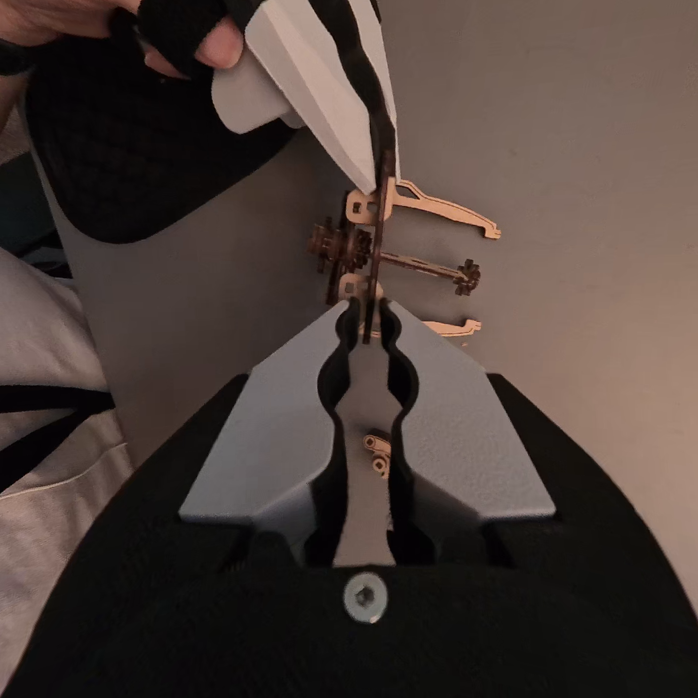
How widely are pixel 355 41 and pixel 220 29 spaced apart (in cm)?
4.8

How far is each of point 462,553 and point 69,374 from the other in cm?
27.3

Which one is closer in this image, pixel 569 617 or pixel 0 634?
pixel 569 617

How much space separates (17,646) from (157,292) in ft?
0.60

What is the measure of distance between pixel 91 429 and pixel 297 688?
25.9 cm

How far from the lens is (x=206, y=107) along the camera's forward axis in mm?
206

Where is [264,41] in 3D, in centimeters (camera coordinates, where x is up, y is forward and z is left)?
(9.8, 11.8, 2.6)

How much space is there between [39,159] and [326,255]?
24.1 cm

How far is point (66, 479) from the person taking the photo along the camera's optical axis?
0.23 metres

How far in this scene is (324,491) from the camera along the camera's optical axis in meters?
0.07

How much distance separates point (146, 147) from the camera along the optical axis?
8.64 inches

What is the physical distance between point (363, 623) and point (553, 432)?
0.05 metres

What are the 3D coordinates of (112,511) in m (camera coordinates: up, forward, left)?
(-0.027, 0.069, 0.040)

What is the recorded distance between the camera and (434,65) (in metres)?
0.18

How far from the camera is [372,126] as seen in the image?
5.29 inches

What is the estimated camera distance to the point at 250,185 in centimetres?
22.2

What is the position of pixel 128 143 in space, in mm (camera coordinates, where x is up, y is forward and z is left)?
(120, 223, 126)

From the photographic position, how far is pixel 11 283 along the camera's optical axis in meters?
0.24

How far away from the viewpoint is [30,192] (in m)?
0.42
